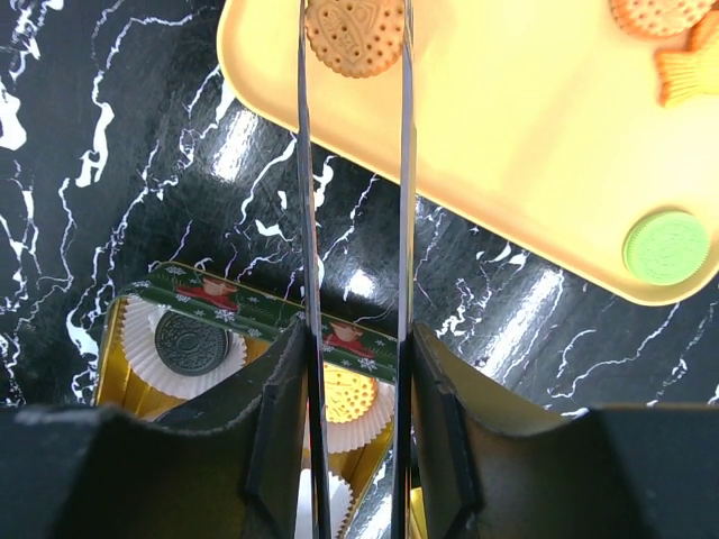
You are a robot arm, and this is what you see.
(1) What is the depth value of pixel column 63, row 289? Round it.
Solution: About 11 inches.
(2) Say how far the cookie near column 354, row 36 is from pixel column 237, row 298. Round it.
Solution: Roughly 6 inches.
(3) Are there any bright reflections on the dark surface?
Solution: Yes, several bright glares
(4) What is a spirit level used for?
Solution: It is used to check whether a surface is perfectly horizontal or vertical.
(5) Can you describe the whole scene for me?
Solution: A two-fingered gripper reaches over a black surface with white marble veining. A yellow tray at the top holds a few orange items and a round green one, with a patterned round orange cookie between the gripper's fingertips. At the lower left is a box with a dark green festive edge, holding round items in white paper cups.
(6) Need depth of the cookie near column 354, row 36 from the camera. Round it.
Solution: About 8 inches from the camera.
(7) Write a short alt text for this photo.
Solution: A gripper above a dark marbled surface with a yellow tray and a decorated box of cookie-like items.
(8) What is the depth value of pixel column 63, row 96? Round it.
Solution: 10 inches from the camera.
